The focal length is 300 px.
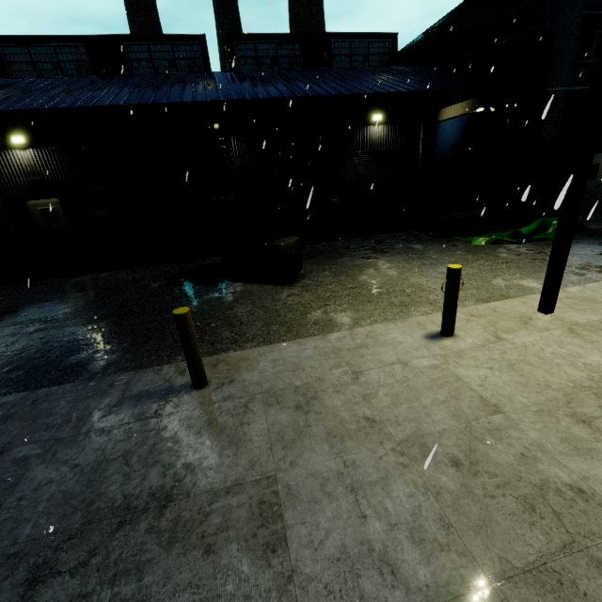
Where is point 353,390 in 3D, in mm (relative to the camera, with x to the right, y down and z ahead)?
(690, 1187, 3979)

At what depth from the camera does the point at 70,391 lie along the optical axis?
14.8ft

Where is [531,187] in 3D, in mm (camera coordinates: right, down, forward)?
(10261, -5037, 13375)

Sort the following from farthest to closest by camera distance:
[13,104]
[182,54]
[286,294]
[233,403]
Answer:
1. [182,54]
2. [13,104]
3. [286,294]
4. [233,403]

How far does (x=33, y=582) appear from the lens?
2289 mm

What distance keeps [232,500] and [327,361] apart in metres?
2.34

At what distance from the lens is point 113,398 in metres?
4.27

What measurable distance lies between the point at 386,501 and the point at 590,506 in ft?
5.30

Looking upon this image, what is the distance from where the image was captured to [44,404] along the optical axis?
427cm

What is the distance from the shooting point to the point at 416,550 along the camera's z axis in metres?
2.26

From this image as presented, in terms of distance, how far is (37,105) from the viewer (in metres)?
10.1

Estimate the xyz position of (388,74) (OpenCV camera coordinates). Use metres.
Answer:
(4.41, -11.35, 15.10)

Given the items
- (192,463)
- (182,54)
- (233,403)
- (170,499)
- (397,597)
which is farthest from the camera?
(182,54)

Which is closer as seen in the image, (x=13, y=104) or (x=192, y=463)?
(x=192, y=463)

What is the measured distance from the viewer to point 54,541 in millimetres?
2555

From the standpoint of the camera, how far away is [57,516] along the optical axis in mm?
2748

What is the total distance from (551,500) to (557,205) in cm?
238

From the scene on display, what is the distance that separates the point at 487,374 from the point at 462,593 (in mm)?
2650

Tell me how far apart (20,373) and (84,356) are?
3.20ft

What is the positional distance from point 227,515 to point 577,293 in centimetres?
739

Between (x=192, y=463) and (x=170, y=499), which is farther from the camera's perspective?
(x=192, y=463)

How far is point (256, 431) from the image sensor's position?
137 inches

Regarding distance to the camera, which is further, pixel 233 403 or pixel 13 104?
pixel 13 104
